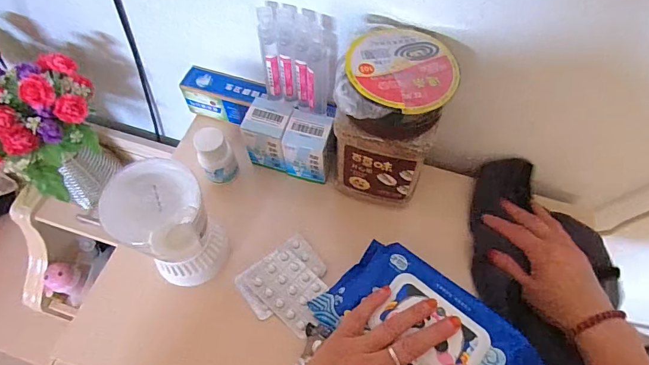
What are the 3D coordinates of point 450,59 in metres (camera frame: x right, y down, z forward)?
(0.103, -0.101, 0.337)

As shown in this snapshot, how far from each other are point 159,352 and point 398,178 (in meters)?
0.311

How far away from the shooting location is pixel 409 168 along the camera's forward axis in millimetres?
384

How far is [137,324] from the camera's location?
42.7 cm

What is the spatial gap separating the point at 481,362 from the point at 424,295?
0.230ft

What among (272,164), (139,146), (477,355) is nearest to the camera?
(477,355)

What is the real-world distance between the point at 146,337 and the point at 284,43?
1.086ft

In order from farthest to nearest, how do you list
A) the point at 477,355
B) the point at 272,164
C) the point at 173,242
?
the point at 272,164 → the point at 173,242 → the point at 477,355

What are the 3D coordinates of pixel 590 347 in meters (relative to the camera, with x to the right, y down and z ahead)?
(0.222, 0.138, 0.334)

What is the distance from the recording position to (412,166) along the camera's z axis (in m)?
0.382

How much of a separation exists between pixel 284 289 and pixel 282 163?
0.136 m

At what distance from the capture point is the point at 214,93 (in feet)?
1.577

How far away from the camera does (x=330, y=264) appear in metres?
0.520

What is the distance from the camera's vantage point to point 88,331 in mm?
410

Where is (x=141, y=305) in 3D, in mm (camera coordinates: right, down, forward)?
(-188, 127, 430)

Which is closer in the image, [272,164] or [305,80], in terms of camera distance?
[305,80]

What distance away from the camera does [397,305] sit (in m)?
0.361

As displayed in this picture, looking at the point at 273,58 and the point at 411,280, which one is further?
the point at 273,58

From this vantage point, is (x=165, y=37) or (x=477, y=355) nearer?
(x=477, y=355)

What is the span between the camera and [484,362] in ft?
1.111

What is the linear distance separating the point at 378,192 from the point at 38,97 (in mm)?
377

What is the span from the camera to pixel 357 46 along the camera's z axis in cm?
33.8

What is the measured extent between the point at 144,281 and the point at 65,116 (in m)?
0.205
